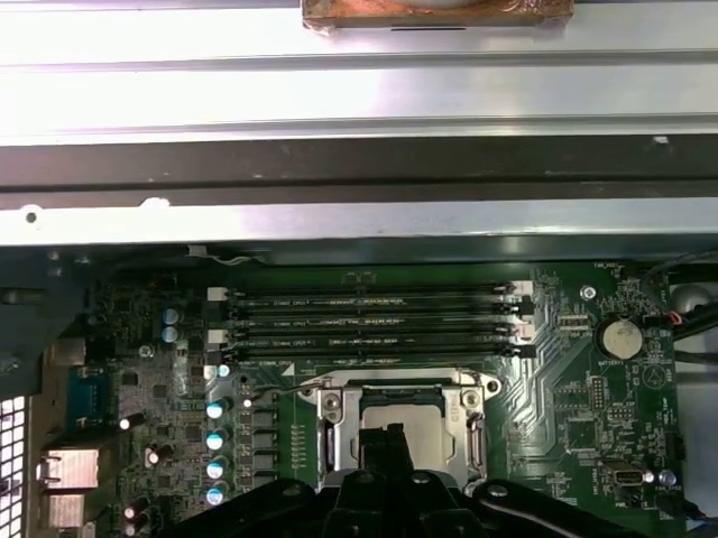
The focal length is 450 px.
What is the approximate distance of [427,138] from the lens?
81 mm

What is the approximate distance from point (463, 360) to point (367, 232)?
0.163m

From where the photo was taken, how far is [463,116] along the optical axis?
26.1 cm

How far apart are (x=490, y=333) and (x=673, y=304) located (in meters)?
0.111

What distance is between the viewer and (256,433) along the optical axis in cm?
21.8

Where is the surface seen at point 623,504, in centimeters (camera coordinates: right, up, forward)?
(13.5, -11.7, 22.2)

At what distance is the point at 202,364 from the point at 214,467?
0.050 meters

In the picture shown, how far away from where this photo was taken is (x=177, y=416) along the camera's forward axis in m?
0.224

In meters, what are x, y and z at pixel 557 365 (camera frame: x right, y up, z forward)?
(0.103, -0.047, 0.227)

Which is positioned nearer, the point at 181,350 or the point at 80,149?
the point at 80,149

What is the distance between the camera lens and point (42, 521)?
193 mm

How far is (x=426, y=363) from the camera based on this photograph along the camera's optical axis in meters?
0.225

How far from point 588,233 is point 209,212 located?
70 mm

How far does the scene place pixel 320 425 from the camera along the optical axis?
21.9cm

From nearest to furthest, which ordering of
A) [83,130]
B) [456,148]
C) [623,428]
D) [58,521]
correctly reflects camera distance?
[456,148], [58,521], [623,428], [83,130]

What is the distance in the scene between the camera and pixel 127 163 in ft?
0.265

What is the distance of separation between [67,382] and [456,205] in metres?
0.215

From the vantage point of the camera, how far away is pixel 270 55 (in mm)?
260

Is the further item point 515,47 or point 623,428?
point 515,47

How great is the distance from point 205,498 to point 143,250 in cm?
13.4

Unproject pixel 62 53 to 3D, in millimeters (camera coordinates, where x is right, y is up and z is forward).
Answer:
(-173, 130, 259)

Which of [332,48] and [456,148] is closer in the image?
[456,148]

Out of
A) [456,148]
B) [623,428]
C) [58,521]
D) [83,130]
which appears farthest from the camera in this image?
[83,130]
